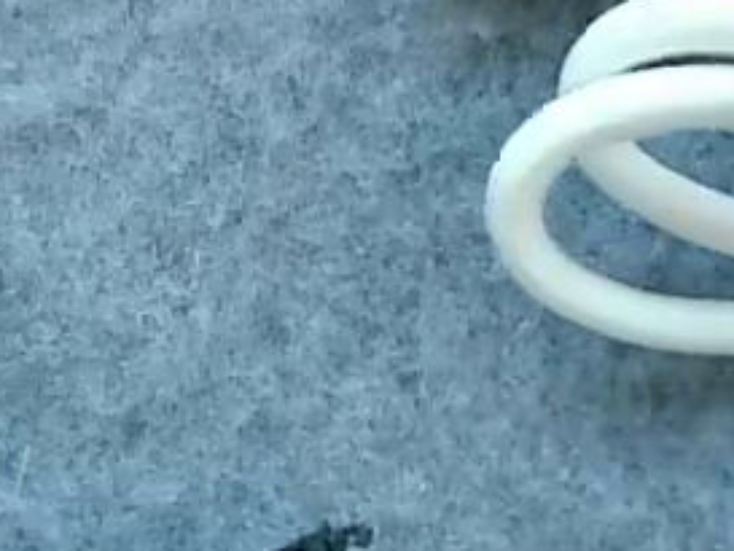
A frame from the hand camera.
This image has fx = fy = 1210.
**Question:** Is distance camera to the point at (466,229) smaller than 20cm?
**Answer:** Yes.

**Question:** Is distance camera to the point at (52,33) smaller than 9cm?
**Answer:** No.

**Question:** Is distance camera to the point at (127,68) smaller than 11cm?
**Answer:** No.

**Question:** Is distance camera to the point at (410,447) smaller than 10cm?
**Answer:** No.

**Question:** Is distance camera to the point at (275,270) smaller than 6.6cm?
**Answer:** No.

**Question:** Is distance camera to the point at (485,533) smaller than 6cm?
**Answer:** No.

